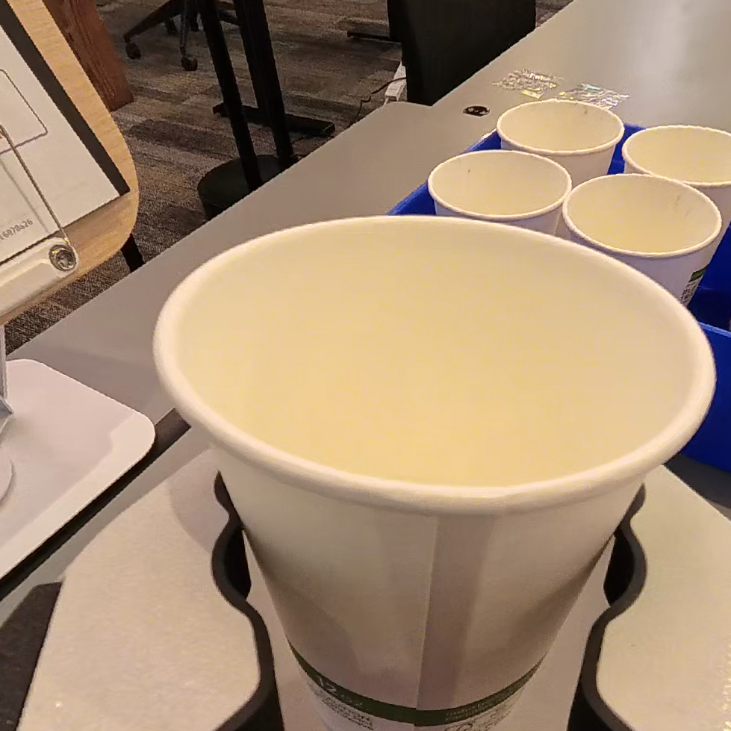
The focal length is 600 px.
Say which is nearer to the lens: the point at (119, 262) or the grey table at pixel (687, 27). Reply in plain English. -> Weighing the point at (119, 262) against the grey table at pixel (687, 27) for camera distance, the nearer is the grey table at pixel (687, 27).
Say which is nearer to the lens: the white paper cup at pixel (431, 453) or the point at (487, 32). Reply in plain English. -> Weighing the white paper cup at pixel (431, 453) against the point at (487, 32) for camera distance, the nearer is the white paper cup at pixel (431, 453).
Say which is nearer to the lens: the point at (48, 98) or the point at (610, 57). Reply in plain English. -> Weighing the point at (48, 98) against the point at (610, 57) for camera distance, the nearer is the point at (48, 98).
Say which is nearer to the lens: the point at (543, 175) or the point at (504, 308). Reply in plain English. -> Weighing the point at (543, 175) against the point at (504, 308) for camera distance, the nearer is the point at (504, 308).
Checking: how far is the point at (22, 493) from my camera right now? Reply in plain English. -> The distance from the camera to the point at (22, 493) is 387 mm.
